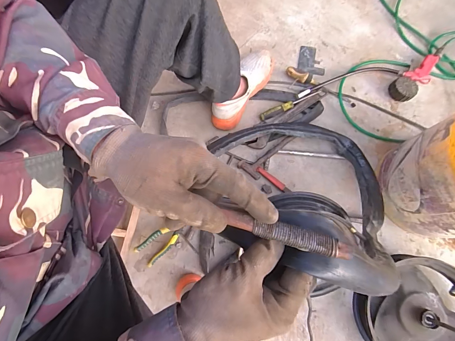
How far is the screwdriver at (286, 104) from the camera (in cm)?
81.4
